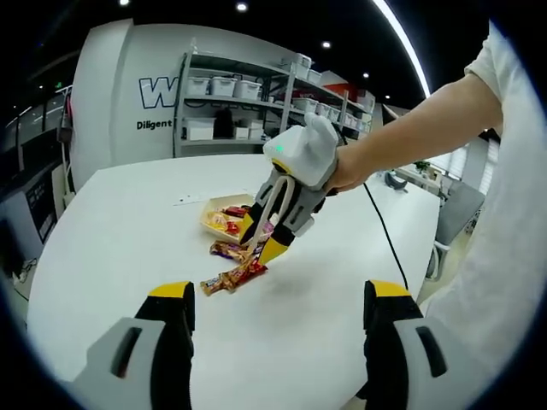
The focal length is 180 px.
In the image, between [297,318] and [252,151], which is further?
[252,151]

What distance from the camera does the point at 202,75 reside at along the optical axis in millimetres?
2020

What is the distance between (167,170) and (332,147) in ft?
2.639

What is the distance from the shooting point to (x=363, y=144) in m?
0.235

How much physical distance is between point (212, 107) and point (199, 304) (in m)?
2.802

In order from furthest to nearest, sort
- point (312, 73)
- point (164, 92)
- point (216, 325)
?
point (312, 73)
point (164, 92)
point (216, 325)

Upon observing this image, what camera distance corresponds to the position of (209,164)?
894 millimetres

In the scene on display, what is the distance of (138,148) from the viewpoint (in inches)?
74.95

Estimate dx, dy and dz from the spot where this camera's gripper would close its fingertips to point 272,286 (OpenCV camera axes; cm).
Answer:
(-0.6, 9.0, 16.0)

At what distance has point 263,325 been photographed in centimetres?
21.4

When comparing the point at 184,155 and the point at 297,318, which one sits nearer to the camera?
the point at 297,318

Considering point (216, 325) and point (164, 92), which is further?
point (164, 92)

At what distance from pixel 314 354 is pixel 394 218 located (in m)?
0.627

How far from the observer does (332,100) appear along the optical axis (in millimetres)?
3468

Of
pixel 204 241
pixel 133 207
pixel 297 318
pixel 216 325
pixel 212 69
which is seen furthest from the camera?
pixel 212 69

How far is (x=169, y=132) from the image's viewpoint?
2113mm

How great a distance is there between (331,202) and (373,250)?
276 millimetres

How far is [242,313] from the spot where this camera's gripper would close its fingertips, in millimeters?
158

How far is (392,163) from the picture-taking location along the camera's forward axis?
228 millimetres

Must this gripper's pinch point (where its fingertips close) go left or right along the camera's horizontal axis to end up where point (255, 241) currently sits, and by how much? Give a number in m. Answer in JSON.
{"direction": "left", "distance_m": 0.032}

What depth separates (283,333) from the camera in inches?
8.06

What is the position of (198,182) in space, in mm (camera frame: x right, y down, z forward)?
(-302, -84, 646)

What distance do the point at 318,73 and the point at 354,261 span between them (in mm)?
3318

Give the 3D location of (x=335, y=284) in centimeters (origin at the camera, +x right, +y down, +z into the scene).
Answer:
(10.9, 15.1, 30.2)

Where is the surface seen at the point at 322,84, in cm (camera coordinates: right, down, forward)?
(104.2, -274.8, 337.9)

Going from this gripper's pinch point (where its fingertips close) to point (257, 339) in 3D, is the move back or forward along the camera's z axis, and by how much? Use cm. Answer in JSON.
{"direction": "forward", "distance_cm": 6.7}

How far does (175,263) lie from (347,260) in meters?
0.354
